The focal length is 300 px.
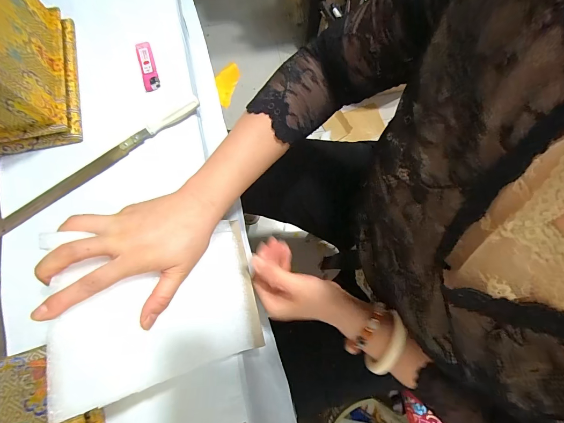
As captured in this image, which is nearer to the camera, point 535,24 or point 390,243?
point 535,24

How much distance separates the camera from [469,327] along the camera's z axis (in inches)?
8.35

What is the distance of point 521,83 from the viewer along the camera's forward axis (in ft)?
0.600

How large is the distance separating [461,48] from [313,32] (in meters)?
0.983

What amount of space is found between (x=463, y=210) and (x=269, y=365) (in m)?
0.319

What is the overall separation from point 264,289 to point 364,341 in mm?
131

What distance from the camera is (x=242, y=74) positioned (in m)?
1.301

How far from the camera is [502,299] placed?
0.633 ft

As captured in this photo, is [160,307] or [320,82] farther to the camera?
[320,82]

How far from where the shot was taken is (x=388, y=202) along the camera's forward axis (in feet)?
0.954

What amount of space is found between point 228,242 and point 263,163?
0.109 m

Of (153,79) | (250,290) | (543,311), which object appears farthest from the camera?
(153,79)

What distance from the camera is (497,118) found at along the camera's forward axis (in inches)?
7.75

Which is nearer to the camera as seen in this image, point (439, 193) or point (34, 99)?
point (439, 193)

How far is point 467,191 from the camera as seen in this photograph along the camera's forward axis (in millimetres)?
216

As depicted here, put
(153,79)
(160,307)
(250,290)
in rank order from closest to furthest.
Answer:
(160,307)
(250,290)
(153,79)

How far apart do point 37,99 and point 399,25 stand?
40.2 centimetres

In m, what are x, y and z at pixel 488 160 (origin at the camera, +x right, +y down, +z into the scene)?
(0.140, -0.034, 0.204)

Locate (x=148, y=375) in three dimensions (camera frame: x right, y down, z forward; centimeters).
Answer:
(-12.5, 15.3, 27.9)

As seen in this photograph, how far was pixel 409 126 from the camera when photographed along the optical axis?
0.257 m

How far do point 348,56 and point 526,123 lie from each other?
0.599 ft

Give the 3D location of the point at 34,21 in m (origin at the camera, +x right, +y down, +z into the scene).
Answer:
(-0.313, -0.240, 0.376)

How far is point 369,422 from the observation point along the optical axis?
871 mm
